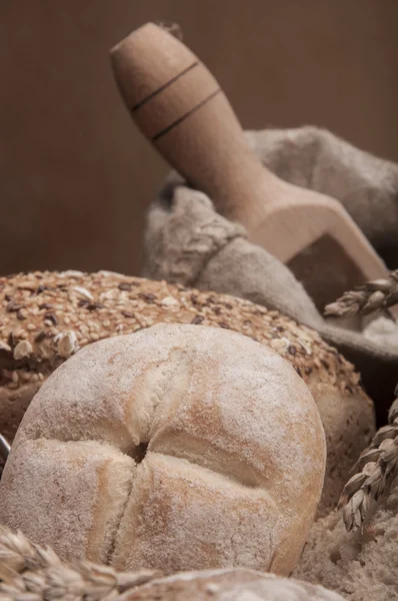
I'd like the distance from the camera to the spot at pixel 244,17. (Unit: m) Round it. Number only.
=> 0.52
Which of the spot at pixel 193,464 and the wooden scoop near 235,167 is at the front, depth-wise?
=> spot at pixel 193,464
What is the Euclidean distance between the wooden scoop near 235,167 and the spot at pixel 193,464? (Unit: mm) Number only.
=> 183
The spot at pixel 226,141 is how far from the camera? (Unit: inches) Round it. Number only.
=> 18
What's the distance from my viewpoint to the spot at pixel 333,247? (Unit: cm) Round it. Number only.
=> 46
